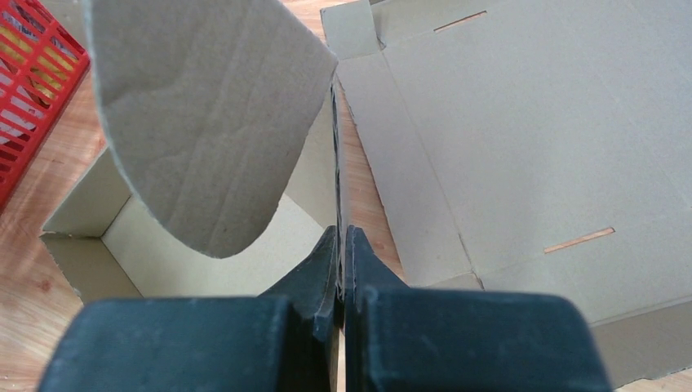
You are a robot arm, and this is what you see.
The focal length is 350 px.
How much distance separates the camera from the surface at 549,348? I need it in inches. Maybe 1.2in.
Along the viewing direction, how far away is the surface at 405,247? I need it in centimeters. Depth: 31.6cm.
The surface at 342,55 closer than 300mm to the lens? no
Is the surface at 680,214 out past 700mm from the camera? no
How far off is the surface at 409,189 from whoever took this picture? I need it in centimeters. Somewhere near 33.3cm.
